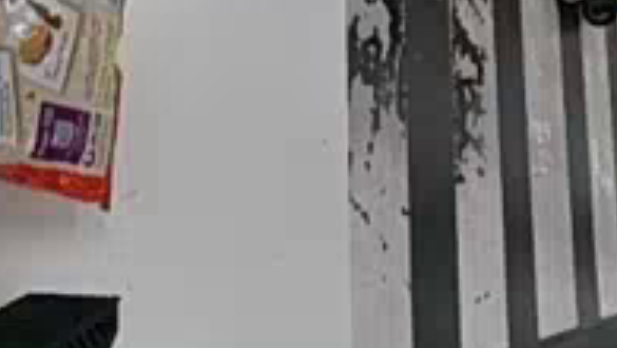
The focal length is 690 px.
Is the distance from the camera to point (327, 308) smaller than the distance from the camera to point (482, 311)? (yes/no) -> Yes.
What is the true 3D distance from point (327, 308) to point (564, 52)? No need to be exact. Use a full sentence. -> Taking depth into account, point (327, 308) and point (564, 52) are 3.3 m apart.
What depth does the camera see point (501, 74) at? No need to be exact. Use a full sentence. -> The z-distance from the camera to point (501, 74) is 2.8 m.
